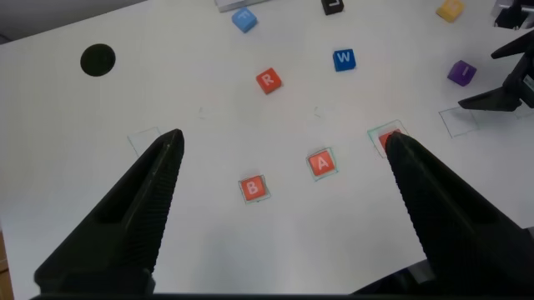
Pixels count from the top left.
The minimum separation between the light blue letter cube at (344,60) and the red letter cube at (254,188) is 210 millimetres.
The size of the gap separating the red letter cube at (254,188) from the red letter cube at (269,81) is 128 millimetres.
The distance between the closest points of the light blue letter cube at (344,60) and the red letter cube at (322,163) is 128 millimetres.
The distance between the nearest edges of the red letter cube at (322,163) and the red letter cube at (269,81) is 118 millimetres.
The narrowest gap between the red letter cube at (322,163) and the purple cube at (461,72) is 228 millimetres.
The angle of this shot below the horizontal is 80 deg.
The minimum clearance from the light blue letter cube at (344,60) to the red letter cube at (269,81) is 91 millimetres.
